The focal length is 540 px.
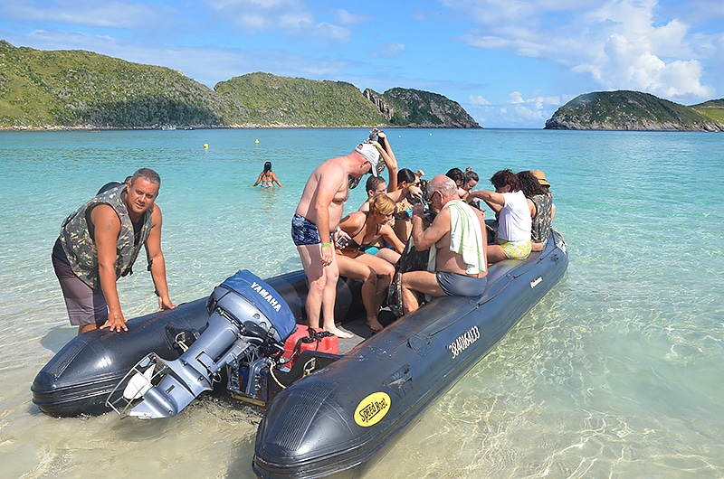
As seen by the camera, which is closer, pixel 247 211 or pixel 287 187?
pixel 247 211

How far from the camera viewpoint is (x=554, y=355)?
450 centimetres

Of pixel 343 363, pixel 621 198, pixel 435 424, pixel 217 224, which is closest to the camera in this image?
pixel 343 363

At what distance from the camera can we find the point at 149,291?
19.6 ft

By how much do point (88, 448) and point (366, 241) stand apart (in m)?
2.63

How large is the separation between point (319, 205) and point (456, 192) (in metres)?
1.01

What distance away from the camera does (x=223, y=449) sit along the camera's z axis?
3.10 meters

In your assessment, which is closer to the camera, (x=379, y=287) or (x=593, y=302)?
(x=379, y=287)

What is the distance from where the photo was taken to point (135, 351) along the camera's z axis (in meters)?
3.31

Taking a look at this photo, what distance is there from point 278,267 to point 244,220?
10.7ft

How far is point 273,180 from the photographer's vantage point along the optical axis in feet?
50.7

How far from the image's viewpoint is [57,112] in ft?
247

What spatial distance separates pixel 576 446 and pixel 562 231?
21.1 feet

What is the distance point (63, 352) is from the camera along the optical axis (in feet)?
10.5

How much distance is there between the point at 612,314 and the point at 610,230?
4.29m

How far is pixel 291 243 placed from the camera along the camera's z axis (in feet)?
27.1

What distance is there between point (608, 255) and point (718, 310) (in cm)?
221

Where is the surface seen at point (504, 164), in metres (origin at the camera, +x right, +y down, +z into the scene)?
(6.85, -3.63, 25.91)

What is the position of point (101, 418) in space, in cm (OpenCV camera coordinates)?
(-160, 111, 332)

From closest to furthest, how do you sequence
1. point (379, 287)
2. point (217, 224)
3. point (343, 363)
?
point (343, 363)
point (379, 287)
point (217, 224)

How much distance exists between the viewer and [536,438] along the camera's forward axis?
338cm

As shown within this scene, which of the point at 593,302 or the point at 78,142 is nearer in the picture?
the point at 593,302

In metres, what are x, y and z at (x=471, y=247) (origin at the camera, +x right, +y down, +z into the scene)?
(0.76, 0.05, 3.76)
